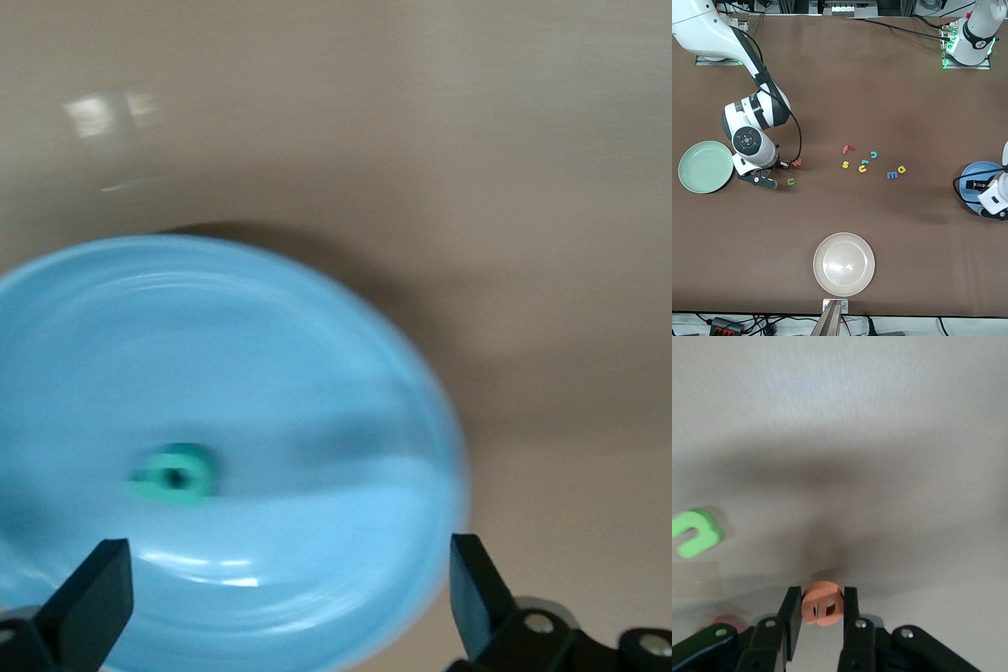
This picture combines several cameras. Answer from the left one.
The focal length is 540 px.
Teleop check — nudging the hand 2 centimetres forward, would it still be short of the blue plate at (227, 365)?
Yep.
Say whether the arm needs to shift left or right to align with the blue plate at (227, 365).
Left.
